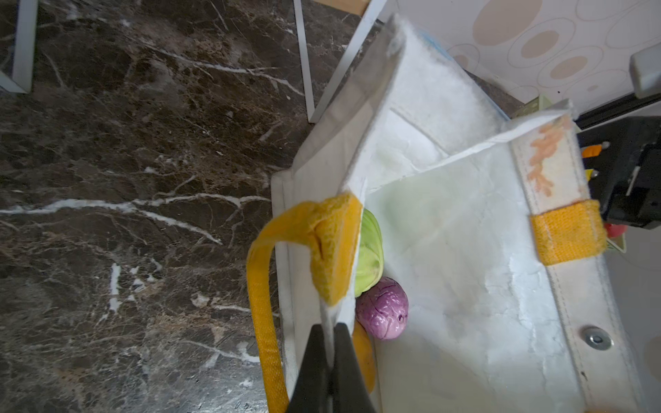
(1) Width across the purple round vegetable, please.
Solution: 5.5 cm wide.
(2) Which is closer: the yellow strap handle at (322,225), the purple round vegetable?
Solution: Going with the yellow strap handle.
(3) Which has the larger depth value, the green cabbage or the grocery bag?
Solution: The green cabbage is further away.
